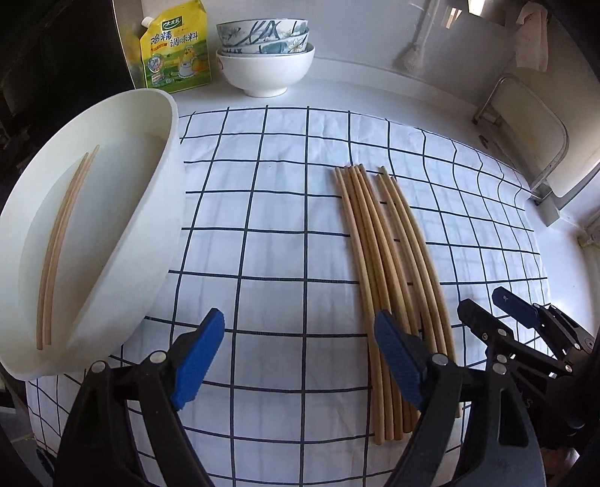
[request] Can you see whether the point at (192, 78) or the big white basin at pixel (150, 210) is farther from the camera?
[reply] The point at (192, 78).
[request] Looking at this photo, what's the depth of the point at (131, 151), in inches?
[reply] 7.1 inches.
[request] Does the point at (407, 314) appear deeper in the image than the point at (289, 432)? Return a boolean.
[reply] True
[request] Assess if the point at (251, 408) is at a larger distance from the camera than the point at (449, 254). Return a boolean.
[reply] False
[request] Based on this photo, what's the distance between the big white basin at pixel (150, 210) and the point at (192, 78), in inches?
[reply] 13.3 inches.
